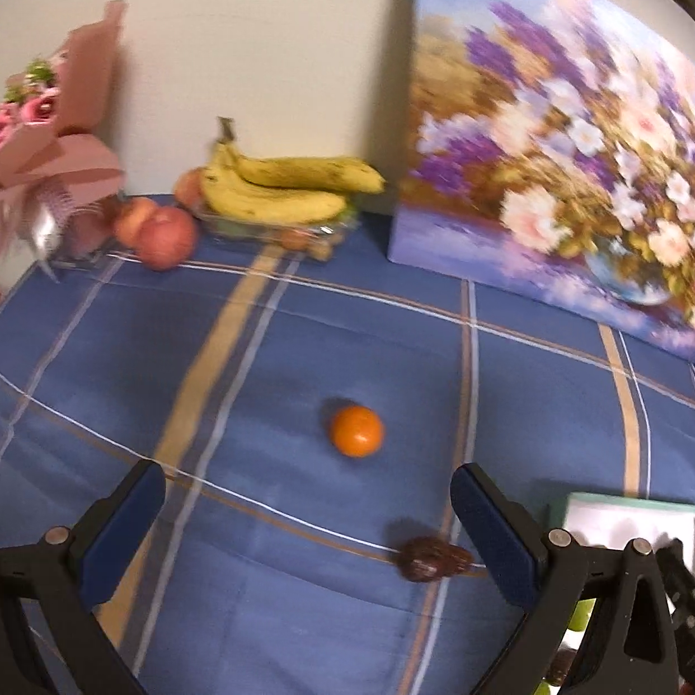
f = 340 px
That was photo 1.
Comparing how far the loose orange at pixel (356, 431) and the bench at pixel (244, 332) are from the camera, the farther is the bench.
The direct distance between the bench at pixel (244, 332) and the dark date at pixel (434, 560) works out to 24.9 cm.
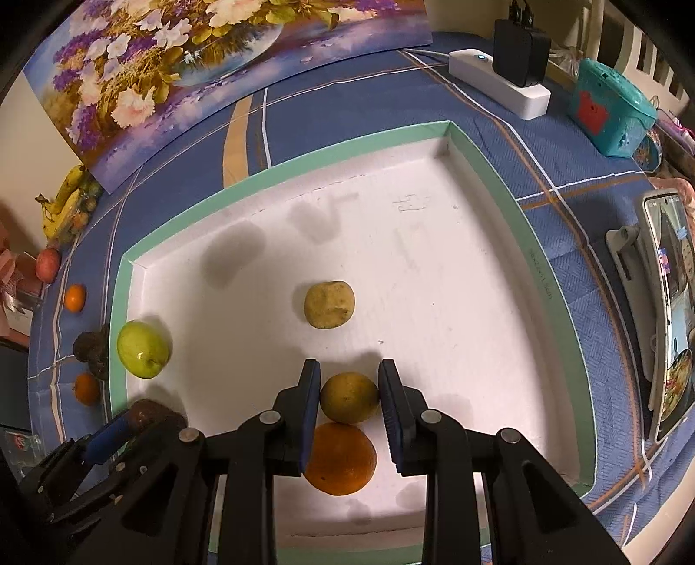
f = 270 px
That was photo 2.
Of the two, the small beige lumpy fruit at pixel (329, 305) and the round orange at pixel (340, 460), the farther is the small beige lumpy fruit.
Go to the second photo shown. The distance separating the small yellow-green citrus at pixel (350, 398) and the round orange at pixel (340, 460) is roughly 2.7 cm.
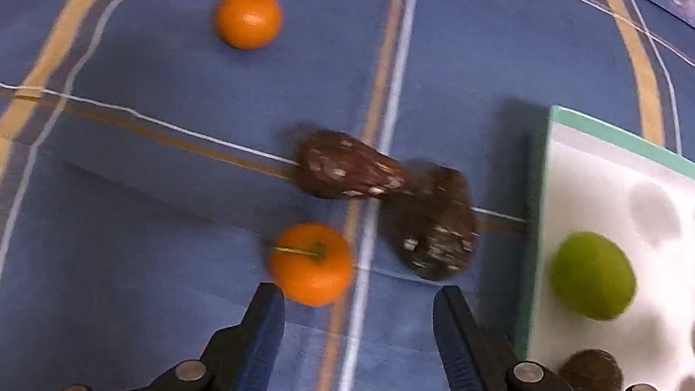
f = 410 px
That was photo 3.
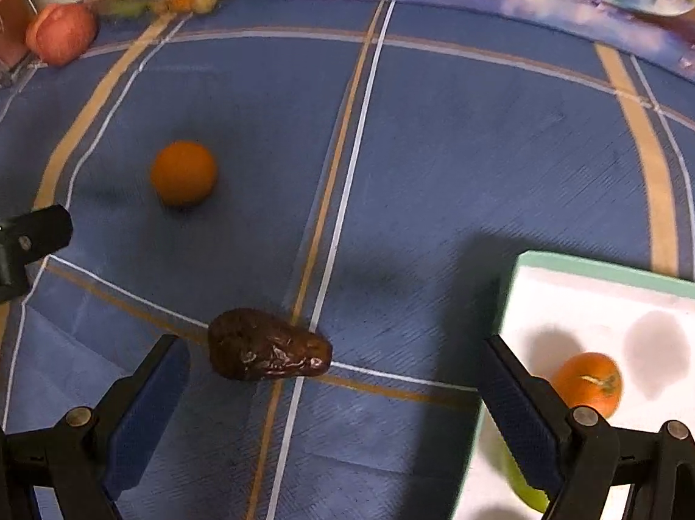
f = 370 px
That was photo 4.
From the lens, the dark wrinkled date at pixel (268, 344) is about 15.0 cm away.
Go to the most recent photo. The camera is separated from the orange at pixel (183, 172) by 19.1 cm.
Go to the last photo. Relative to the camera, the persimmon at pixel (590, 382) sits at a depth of 11.8 cm.
